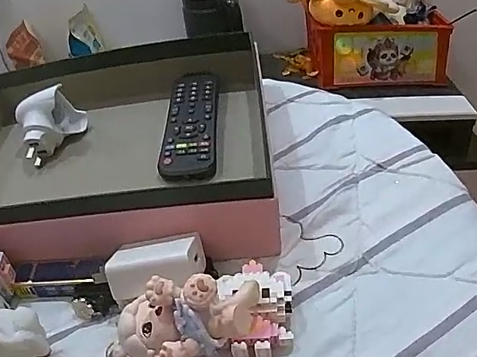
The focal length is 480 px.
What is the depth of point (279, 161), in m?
0.362
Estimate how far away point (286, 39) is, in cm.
117.8
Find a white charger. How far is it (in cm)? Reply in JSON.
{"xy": [158, 266], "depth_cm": 26.2}
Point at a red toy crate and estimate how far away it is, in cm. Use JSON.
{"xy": [378, 50], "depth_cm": 94.3}
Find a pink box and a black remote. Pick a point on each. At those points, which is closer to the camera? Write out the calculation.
Pink box: pixel (57, 234), depth ≈ 29.7 cm
Black remote: pixel (191, 127), depth ≈ 38.3 cm
Depths: 29.7 < 38.3
Closer to the camera: pink box
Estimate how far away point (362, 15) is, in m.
0.883
